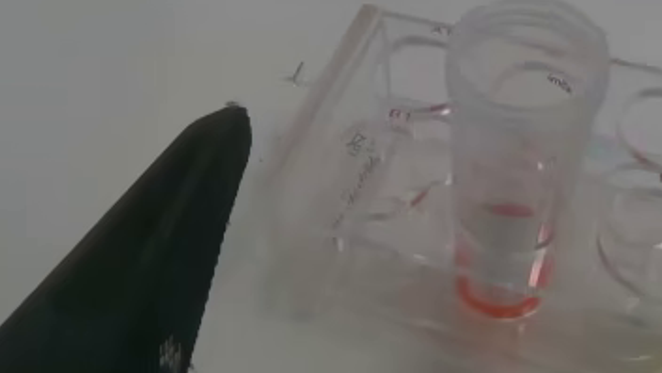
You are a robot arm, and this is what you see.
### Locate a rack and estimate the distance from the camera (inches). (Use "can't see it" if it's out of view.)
580,268, 8.1 in

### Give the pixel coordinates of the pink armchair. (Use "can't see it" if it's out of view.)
can't see it

